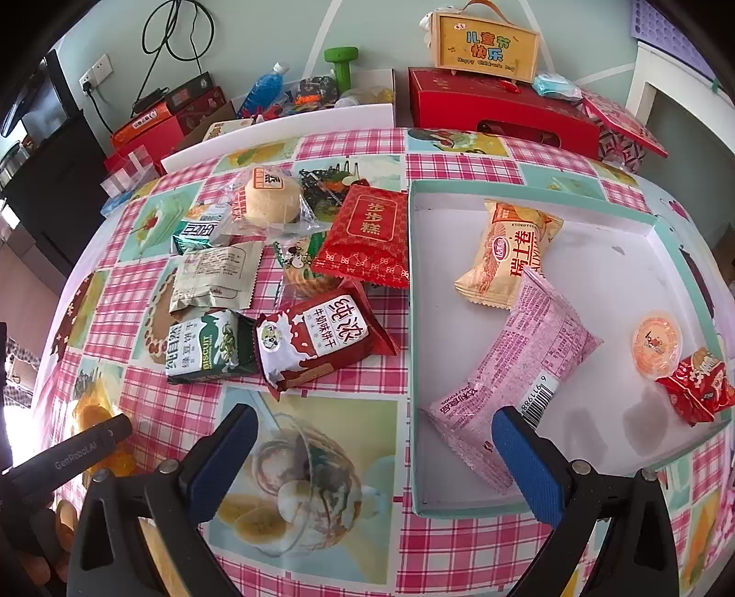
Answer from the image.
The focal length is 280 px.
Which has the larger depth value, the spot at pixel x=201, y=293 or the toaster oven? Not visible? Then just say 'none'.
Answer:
none
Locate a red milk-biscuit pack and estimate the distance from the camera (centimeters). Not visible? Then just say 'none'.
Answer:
x=317, y=340, 15.5 cm
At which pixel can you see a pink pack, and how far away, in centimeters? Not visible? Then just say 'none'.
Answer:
x=510, y=368, 12.0 cm
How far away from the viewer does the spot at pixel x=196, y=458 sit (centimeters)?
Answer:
approximately 6.6 cm
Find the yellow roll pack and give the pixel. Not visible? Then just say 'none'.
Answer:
x=510, y=253
